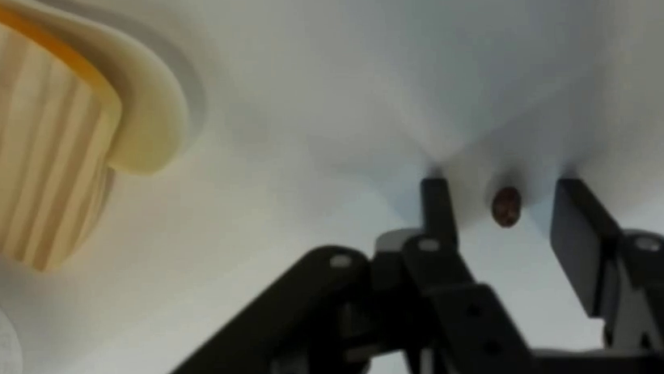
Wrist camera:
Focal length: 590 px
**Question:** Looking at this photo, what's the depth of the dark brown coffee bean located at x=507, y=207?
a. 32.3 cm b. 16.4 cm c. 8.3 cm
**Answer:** b

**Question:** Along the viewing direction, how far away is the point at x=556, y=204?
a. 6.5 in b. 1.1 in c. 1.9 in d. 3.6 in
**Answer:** a

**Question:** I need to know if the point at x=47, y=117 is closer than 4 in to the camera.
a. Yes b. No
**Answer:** b

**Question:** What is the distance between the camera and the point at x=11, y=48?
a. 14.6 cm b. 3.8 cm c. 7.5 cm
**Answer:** a

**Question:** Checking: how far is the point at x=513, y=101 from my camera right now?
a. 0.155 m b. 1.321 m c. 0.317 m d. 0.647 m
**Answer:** a

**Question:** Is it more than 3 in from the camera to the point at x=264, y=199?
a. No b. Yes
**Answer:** b

